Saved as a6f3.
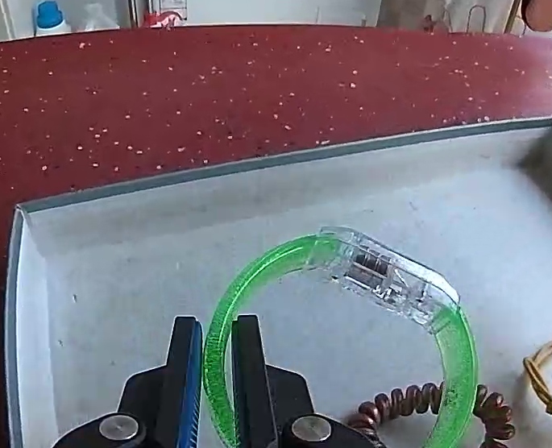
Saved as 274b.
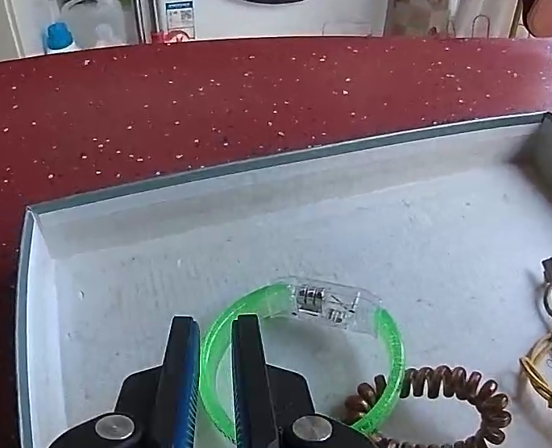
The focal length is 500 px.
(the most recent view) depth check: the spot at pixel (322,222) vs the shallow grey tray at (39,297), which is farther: spot at pixel (322,222)
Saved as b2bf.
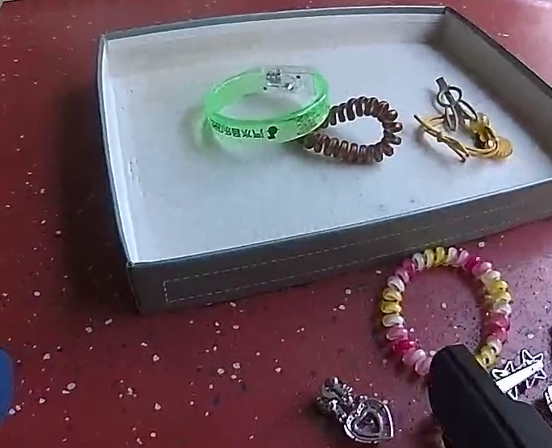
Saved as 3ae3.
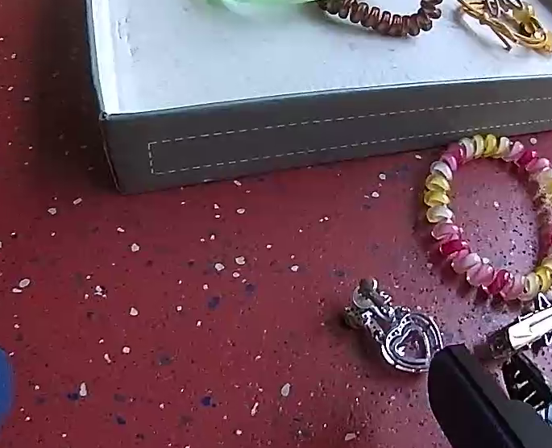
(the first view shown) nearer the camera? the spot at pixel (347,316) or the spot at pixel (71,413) spot at pixel (71,413)
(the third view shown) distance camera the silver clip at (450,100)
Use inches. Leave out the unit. 12.7
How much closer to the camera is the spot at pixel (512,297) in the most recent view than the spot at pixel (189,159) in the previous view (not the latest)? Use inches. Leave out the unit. 5.0
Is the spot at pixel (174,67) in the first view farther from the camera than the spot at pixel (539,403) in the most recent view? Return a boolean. true
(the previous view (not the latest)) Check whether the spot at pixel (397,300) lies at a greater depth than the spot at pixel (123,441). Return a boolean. true
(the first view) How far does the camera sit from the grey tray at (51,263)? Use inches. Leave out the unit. 7.9
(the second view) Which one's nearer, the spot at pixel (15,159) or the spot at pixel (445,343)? spot at pixel (445,343)
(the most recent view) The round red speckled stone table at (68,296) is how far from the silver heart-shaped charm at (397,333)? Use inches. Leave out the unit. 3.9
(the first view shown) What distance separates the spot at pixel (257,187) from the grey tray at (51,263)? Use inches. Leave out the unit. 3.8
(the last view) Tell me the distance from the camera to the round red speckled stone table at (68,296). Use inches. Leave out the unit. 5.5
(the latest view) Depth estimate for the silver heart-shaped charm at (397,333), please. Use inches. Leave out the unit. 5.5
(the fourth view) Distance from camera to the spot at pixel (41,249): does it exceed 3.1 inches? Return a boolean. true
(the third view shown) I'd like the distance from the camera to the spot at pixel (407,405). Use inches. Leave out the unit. 7.4
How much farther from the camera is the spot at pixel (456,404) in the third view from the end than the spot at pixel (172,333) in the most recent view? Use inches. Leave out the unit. 1.7
